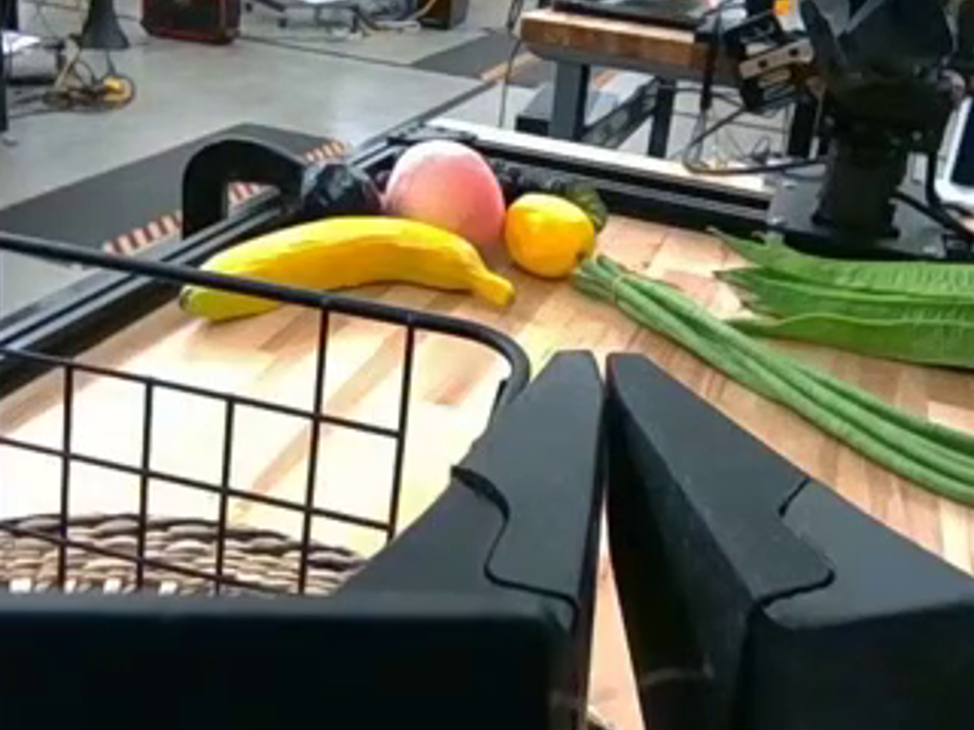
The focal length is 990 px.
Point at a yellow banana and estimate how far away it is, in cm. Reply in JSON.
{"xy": [333, 253], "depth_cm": 55.7}
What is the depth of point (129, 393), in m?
0.45
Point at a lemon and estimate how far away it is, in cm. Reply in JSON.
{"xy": [552, 232], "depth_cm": 61.5}
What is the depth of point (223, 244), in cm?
59.1
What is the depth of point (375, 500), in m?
0.40
